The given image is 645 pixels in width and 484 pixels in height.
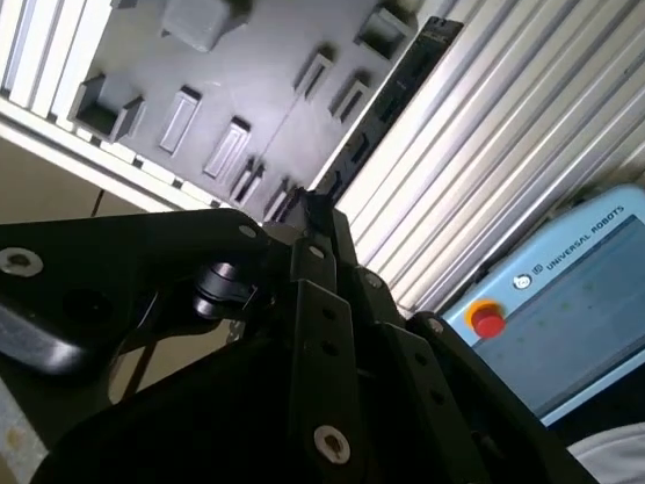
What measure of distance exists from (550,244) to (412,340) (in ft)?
1.218

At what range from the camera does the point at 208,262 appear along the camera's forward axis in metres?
0.097

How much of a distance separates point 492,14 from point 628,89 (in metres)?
0.138

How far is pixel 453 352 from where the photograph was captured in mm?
106

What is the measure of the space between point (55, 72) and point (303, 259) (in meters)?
0.366

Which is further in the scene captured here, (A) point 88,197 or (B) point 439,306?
(B) point 439,306

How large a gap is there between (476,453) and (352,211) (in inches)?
14.75

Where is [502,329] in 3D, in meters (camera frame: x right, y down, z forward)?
(0.170, 0.082, 0.439)

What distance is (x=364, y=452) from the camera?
6.5 centimetres

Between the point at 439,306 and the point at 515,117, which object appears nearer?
the point at 515,117

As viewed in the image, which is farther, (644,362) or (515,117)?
(644,362)

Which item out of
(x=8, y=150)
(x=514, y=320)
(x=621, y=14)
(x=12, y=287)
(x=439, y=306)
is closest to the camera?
(x=12, y=287)

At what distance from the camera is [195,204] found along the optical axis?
43.4 centimetres

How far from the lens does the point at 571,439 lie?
1.881ft

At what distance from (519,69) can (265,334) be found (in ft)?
1.222

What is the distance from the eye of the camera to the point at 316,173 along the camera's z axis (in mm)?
413

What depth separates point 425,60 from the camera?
151 millimetres

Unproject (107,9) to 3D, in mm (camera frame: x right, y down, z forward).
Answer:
(-167, -181, 348)

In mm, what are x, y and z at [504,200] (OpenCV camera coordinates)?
(171, -39, 440)

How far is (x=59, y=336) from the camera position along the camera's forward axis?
6.2cm

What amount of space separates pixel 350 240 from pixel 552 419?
522mm

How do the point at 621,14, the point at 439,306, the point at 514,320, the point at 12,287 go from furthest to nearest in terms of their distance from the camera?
the point at 439,306 → the point at 514,320 → the point at 621,14 → the point at 12,287

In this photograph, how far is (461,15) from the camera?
1.184 ft
